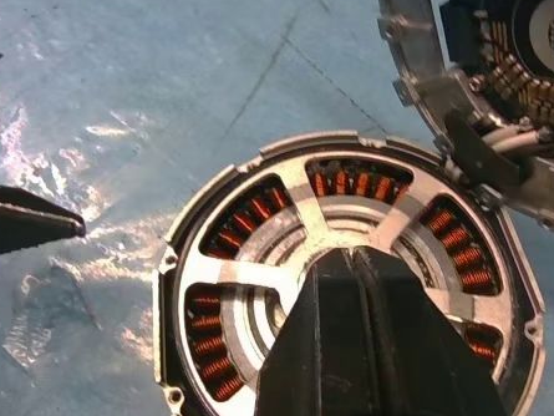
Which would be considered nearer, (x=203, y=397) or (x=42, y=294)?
(x=203, y=397)

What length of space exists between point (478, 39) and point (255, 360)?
8.8cm

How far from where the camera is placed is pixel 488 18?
0.10 metres

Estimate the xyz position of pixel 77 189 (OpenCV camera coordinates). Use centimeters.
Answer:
(-7.4, -0.7, 18.6)

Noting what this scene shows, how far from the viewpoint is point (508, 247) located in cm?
11.6

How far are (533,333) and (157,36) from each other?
0.19m

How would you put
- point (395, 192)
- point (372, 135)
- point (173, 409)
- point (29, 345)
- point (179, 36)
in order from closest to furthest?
1. point (173, 409)
2. point (395, 192)
3. point (29, 345)
4. point (372, 135)
5. point (179, 36)

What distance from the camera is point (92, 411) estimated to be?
0.15m

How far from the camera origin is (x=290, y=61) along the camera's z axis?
204 mm

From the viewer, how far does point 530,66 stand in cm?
10.1

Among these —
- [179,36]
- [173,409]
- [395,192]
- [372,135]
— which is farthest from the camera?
[179,36]

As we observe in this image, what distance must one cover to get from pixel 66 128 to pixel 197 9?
8.0 centimetres

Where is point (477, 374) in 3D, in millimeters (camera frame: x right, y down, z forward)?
(27, 22, 64)

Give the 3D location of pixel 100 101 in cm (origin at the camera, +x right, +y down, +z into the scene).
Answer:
(-7.2, -4.4, 20.4)

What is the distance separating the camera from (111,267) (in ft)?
0.56

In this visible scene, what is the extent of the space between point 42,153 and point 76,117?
2.0 cm

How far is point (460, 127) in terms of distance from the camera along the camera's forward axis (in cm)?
12.2

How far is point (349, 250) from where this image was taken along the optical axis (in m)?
0.12

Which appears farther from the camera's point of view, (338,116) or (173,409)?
(338,116)

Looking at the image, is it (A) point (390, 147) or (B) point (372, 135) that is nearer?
(A) point (390, 147)

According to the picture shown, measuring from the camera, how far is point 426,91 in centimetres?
12.4

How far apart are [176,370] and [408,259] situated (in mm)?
62

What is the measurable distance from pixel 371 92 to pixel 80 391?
14.7 centimetres
